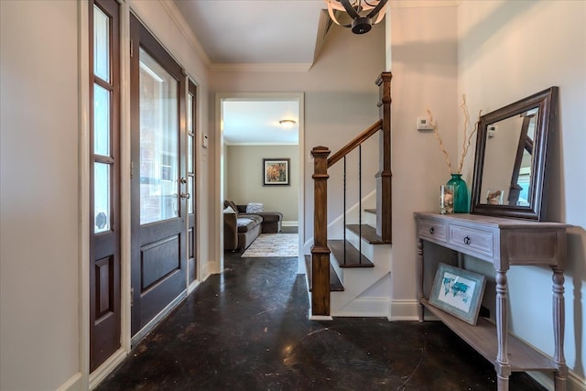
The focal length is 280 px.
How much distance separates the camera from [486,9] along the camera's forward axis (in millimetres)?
1796

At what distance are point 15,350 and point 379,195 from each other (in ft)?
6.87

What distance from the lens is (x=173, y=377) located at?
4.76 feet

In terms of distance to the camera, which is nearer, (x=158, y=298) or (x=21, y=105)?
(x=21, y=105)

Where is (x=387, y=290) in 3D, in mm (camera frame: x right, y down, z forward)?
(731, 735, 2162)

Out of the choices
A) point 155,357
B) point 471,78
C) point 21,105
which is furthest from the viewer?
point 471,78

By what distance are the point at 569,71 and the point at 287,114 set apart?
4.21 meters

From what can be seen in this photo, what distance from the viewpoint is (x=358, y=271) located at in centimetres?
212

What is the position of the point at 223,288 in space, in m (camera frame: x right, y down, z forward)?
(-0.69, 0.93, 2.78)

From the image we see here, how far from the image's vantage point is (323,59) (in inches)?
126

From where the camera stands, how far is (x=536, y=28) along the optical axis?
1438mm

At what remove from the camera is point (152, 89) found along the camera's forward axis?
6.89 ft

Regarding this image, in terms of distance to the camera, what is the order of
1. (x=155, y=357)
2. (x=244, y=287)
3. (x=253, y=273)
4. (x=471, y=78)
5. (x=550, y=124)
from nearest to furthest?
1. (x=550, y=124)
2. (x=155, y=357)
3. (x=471, y=78)
4. (x=244, y=287)
5. (x=253, y=273)

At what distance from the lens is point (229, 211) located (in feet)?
15.3

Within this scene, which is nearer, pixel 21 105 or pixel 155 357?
pixel 21 105

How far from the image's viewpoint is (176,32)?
2.34 metres

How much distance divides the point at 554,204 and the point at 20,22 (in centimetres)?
236

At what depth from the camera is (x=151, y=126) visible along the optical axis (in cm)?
208

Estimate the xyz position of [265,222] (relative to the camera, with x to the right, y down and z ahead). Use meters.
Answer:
(-0.64, 0.65, 6.61)

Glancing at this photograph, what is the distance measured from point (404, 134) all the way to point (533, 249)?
1141 millimetres

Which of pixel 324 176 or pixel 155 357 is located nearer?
pixel 155 357

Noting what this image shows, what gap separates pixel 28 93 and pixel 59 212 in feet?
1.57

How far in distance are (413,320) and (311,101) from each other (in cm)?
241
